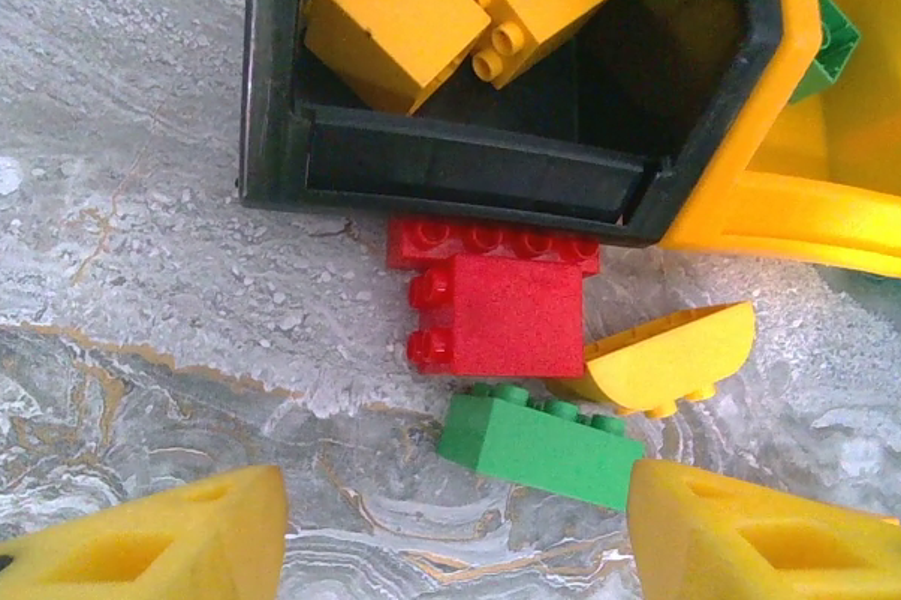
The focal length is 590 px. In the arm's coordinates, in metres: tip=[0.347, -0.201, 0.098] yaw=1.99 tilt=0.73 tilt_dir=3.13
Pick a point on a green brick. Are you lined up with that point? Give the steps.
Green brick: pixel (541, 449)
Spot straight below the gripper: (353, 452)
Error right in the image ≈ 0.043 m
Error up in the image ≈ 0.001 m
Image right, in the arm's axes = (cos(yaw), sin(yaw)) = (cos(1.99), sin(1.99)) = (-0.407, 0.913)
Image up, in the arm's axes = (-sin(yaw), cos(yaw)) = (-0.913, -0.407)
Move = error right × image right + error up × image up = 0.043 × (-0.407, 0.913) + 0.001 × (-0.913, -0.407) = (-0.018, 0.039) m
Target = tip + move = (0.347, -0.201) + (-0.018, 0.039) = (0.329, -0.162) m
Distance to move = √((-0.018)² + 0.039²) = 0.043 m
Lined up (within 0.02 m)? 0.043 ≥ 0.02, so no
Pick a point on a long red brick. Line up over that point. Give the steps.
Long red brick: pixel (491, 240)
Spot straight below the gripper: (353, 452)
Error right in the image ≈ 0.033 m
Error up in the image ≈ 0.060 m
Image right, in the arm's axes = (cos(yaw), sin(yaw)) = (cos(1.99), sin(1.99)) = (-0.407, 0.913)
Image up, in the arm's axes = (-sin(yaw), cos(yaw)) = (-0.913, -0.407)
Move = error right × image right + error up × image up = 0.033 × (-0.407, 0.913) + 0.060 × (-0.913, -0.407) = (-0.068, 0.006) m
Target = tip + move = (0.347, -0.201) + (-0.068, 0.006) = (0.279, -0.195) m
Distance to move = √((-0.068)² + 0.006²) = 0.068 m
Lined up before moving (within 0.02 m)? 0.068 ≥ 0.02, so no
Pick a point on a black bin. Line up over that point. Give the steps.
Black bin: pixel (454, 162)
Spot straight below the gripper: (353, 452)
Error right in the image ≈ 0.015 m
Error up in the image ≈ 0.073 m
Image right, in the arm's axes = (cos(yaw), sin(yaw)) = (cos(1.99), sin(1.99)) = (-0.407, 0.913)
Image up, in the arm's axes = (-sin(yaw), cos(yaw)) = (-0.913, -0.407)
Move = error right × image right + error up × image up = 0.015 × (-0.407, 0.913) + 0.073 × (-0.913, -0.407) = (-0.073, -0.016) m
Target = tip + move = (0.347, -0.201) + (-0.073, -0.016) = (0.274, -0.217) m
Distance to move = √((-0.073)² + (-0.016)²) = 0.075 m
Lined up before moving (within 0.02 m)? 0.075 ≥ 0.02, so no
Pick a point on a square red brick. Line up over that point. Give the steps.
Square red brick: pixel (506, 317)
Spot straight below the gripper: (353, 452)
Error right in the image ≈ 0.034 m
Error up in the image ≈ 0.036 m
Image right, in the arm's axes = (cos(yaw), sin(yaw)) = (cos(1.99), sin(1.99)) = (-0.407, 0.913)
Image up, in the arm's axes = (-sin(yaw), cos(yaw)) = (-0.913, -0.407)
Move = error right × image right + error up × image up = 0.034 × (-0.407, 0.913) + 0.036 × (-0.913, -0.407) = (-0.047, 0.016) m
Target = tip + move = (0.347, -0.201) + (-0.047, 0.016) = (0.300, -0.185) m
Distance to move = √((-0.047)² + 0.016²) = 0.050 m
Lined up before moving (within 0.02 m)? 0.050 ≥ 0.02, so no
